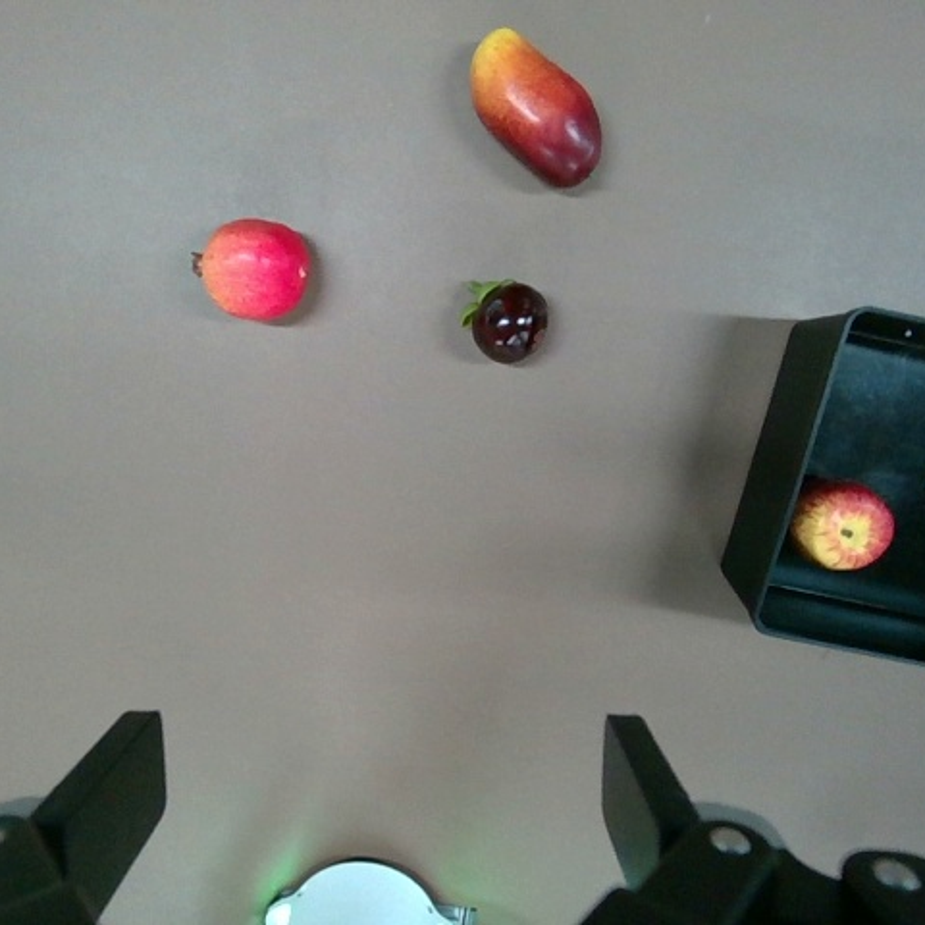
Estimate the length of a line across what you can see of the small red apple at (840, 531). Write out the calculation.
Real span ≈ 6.7 cm
Edges: (829, 566), (856, 484)
Span in pixels = sqrt((856 - 829)^2 + (566 - 484)^2) = 86 px
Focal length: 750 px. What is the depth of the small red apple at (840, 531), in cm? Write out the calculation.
Depth = focal length * real span / span in pixels = 750 * 6.7 / 86 = 58.4 cm
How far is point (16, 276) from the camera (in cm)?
61.1
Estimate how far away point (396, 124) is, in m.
0.58
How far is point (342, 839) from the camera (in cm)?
71.7
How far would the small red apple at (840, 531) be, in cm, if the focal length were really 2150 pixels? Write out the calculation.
Depth = focal length * real span / span in pixels = 2150 * 6.7 / 86 = 167.5 cm
